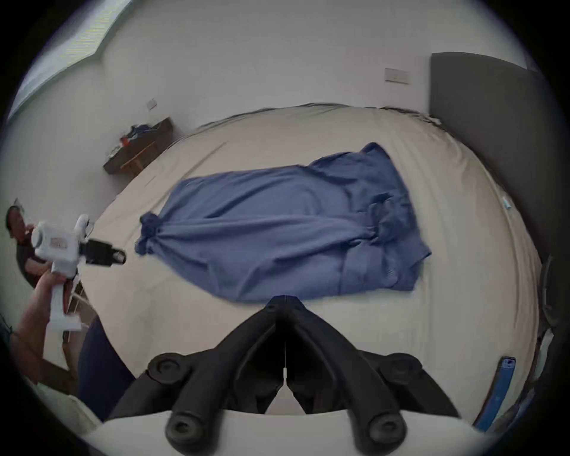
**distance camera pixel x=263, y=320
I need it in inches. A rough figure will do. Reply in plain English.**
Pixel x=263, y=320 lies at roughly 3 in from the camera.

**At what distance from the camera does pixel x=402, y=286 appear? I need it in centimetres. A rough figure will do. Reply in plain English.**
Seen from the camera, pixel x=402, y=286 lies at a depth of 19 cm.

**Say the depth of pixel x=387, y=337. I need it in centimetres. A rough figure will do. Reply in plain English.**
In camera coordinates, pixel x=387, y=337 has a depth of 16 cm.

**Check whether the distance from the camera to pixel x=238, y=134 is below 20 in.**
Nope.

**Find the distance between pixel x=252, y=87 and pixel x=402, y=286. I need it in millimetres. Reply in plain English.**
The vector from pixel x=252, y=87 to pixel x=402, y=286 has a length of 1412 mm.

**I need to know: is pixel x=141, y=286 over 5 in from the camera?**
Yep.

